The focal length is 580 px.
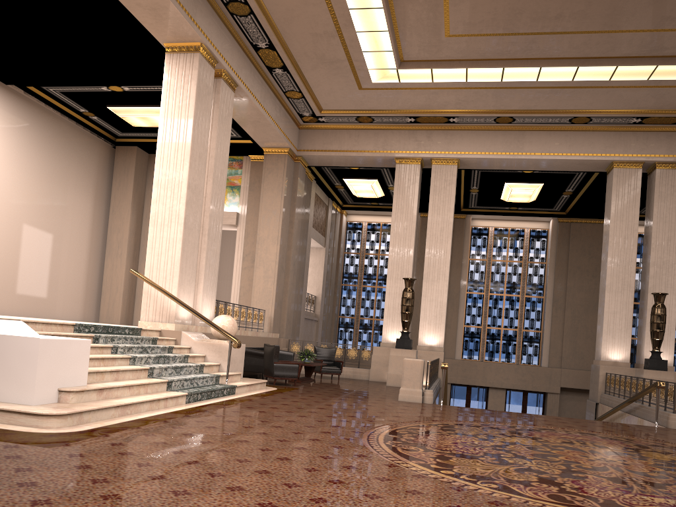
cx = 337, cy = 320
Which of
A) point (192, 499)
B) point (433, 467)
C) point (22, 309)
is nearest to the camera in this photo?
point (192, 499)

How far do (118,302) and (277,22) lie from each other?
9.48m

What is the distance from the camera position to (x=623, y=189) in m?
15.3

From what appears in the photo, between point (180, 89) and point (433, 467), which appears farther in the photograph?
point (180, 89)

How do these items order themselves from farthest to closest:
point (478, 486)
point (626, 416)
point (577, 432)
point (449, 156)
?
point (449, 156)
point (626, 416)
point (577, 432)
point (478, 486)

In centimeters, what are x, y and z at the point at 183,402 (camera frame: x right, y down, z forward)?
(-208, 111, 783)

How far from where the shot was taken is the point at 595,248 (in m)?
21.7

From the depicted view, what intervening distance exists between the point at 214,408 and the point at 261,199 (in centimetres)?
1002

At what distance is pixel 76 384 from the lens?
20.7 ft

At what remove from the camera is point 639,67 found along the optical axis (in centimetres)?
1230

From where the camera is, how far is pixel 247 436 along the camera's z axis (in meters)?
5.84

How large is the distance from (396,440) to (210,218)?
724 centimetres

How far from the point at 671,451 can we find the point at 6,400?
25.0 ft

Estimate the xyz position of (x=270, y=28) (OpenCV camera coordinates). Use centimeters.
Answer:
(-137, -592, 1179)

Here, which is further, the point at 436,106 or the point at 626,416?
the point at 436,106

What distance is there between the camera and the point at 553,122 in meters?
15.3

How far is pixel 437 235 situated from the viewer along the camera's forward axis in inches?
639

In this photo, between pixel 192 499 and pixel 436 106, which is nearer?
pixel 192 499

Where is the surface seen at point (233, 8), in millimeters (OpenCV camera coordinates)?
(-2014, -5994, 11197)

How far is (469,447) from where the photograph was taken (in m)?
6.33

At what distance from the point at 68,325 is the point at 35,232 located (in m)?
8.11

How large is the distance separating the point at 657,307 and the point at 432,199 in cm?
634

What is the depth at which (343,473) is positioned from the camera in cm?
453
